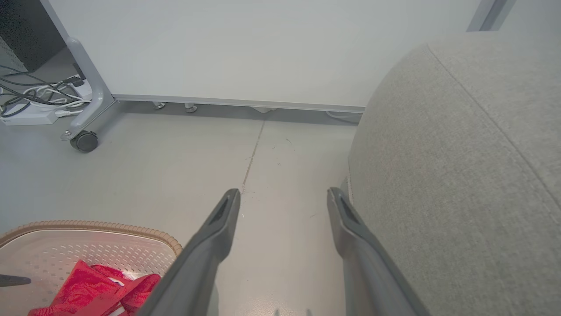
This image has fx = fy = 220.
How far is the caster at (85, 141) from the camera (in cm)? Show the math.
Physical size ≈ 5.4 cm
Endpoints: (79, 133), (92, 150)
Size in the image = √((92 − 79)² + (150 − 133)²) = 21 px
Depth = focal length × physical size / size in the image = 220 × 5.4 / 21 = 56.6 cm
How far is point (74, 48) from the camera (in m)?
0.533
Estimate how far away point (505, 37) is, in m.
0.194
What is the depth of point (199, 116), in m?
0.686
